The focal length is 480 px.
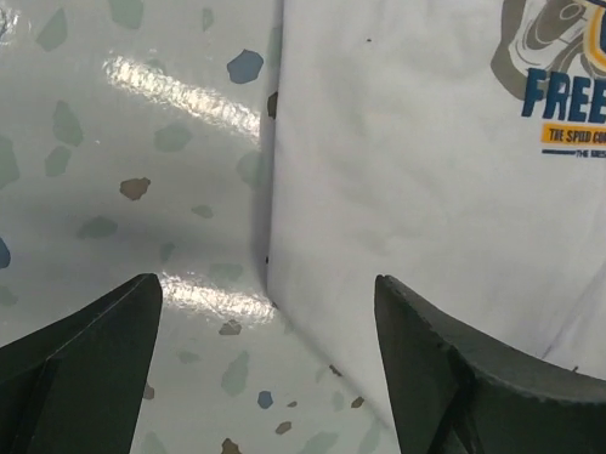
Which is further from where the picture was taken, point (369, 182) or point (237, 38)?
point (369, 182)

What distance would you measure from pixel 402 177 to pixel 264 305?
9.2 cm

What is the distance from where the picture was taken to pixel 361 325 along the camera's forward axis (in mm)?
243

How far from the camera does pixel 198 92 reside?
17.9 cm

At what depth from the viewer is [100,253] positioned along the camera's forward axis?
0.576ft

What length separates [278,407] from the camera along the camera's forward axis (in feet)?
0.751

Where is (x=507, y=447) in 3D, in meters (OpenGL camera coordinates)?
(0.027, -0.029, -0.063)

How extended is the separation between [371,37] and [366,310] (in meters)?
0.131

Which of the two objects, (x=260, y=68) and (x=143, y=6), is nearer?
(x=143, y=6)

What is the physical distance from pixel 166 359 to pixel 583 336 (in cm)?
29.6

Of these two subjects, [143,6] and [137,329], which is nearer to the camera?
[137,329]

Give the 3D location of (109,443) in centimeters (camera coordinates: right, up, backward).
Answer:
(-4.4, -4.9, -10.8)

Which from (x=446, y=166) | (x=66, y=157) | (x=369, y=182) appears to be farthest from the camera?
(x=446, y=166)

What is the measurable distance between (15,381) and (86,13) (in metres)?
0.132

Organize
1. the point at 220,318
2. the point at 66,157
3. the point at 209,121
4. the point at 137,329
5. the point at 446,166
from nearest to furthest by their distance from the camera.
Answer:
the point at 137,329, the point at 66,157, the point at 209,121, the point at 220,318, the point at 446,166

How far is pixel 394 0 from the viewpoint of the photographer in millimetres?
211

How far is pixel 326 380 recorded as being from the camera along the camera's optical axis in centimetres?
23.9

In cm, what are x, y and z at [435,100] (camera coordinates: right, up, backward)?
(6.6, 6.3, -23.4)

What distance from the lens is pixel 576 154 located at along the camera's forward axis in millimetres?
296

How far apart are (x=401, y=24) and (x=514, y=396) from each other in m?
0.193

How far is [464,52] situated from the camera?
23.7cm

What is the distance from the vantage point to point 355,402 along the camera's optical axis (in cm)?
25.2

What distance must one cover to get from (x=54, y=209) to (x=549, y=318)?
0.303m
